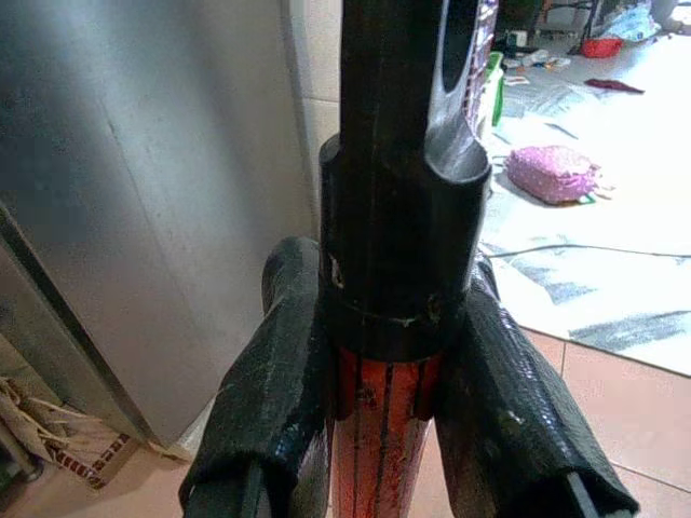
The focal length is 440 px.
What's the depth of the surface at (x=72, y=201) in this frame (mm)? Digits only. 518
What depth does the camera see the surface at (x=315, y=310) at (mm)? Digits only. 73
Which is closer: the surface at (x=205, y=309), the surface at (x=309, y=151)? surface at (x=205, y=309)
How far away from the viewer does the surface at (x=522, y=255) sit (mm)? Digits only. 1268
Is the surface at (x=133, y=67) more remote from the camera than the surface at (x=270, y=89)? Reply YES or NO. NO
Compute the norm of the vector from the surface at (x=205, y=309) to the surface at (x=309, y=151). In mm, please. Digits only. 425
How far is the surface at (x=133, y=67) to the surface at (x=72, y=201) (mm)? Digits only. 183
